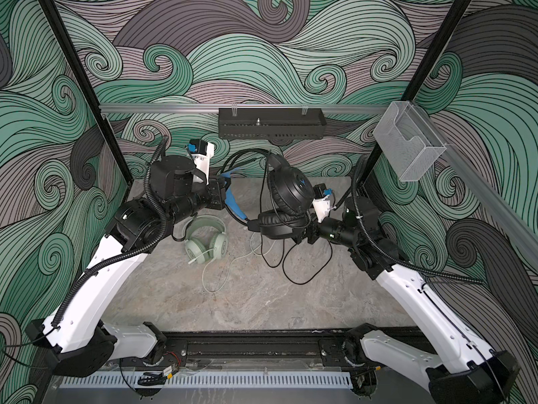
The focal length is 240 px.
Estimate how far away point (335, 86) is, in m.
0.94
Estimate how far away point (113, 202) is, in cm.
113.5
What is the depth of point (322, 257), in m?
0.97
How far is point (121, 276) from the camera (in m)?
0.40
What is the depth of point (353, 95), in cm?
96.4
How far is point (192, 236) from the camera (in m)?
1.03
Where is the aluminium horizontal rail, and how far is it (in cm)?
(110, 108), 96.9 cm
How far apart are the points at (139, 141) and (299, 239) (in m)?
0.87
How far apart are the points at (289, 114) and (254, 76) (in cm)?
20.2
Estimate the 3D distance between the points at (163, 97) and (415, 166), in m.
0.94
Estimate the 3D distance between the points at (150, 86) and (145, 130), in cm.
20.7
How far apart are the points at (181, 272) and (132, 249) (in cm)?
58.2
